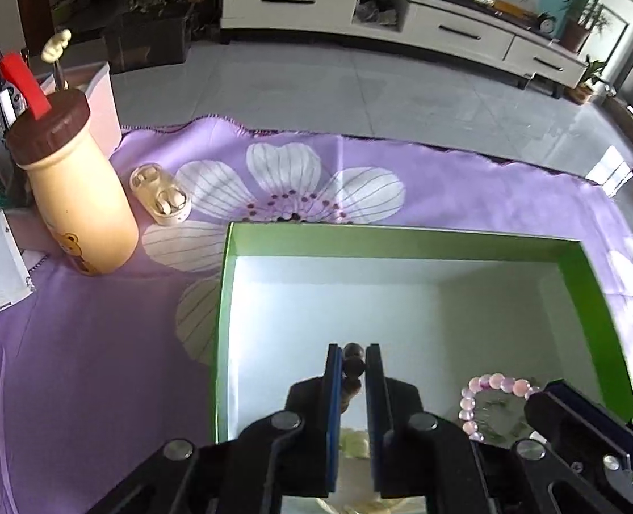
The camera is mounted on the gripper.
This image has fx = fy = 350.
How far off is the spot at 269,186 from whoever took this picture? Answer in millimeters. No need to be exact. 324 mm
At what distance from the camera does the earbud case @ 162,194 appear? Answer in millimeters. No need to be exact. 283 mm
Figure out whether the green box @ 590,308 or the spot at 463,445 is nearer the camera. the spot at 463,445
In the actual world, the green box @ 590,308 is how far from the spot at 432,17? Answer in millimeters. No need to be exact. 1637 mm
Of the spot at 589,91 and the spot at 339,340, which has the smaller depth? the spot at 339,340
